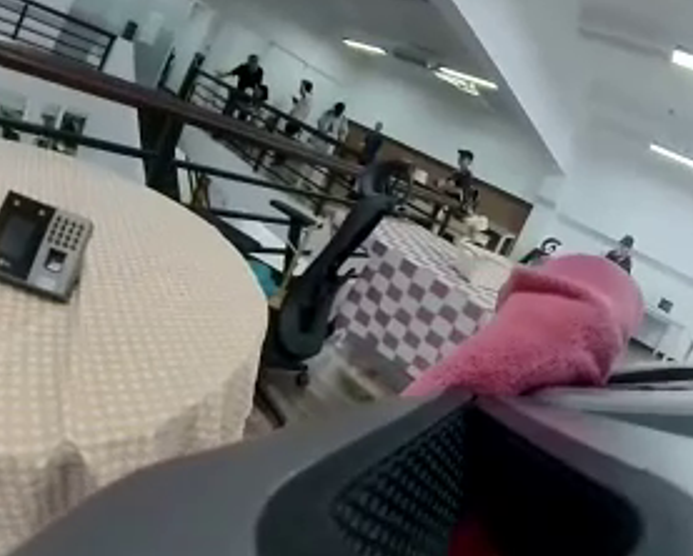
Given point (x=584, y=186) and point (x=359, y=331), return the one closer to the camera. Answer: Point (x=359, y=331) is closer.
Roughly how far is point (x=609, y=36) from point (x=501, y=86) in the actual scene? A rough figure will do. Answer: About 201 centimeters apart.
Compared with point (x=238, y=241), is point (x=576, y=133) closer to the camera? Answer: No
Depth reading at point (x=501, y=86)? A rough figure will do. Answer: I'd say 331 centimeters.
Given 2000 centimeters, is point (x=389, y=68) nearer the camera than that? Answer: Yes
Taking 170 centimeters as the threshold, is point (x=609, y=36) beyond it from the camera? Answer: Yes
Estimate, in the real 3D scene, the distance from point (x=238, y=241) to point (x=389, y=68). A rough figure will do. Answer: It comes to 769 centimeters.
